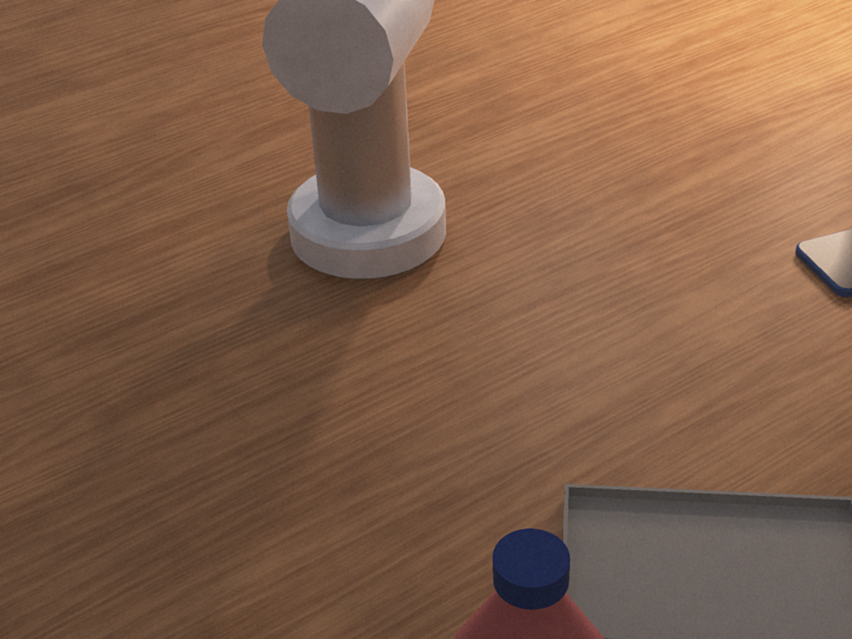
(1) camera distance: point column 400, row 491 less than point column 298, row 121? Reply YES or NO.
Solution: YES.
(2) Checking: how far is point column 31, row 4 from my camera right now in cm?
Solution: 145.3 cm.
(3) Would point column 394, row 158 be more than 200 cm from the camera in this shot? Reply YES or NO.
Solution: NO.
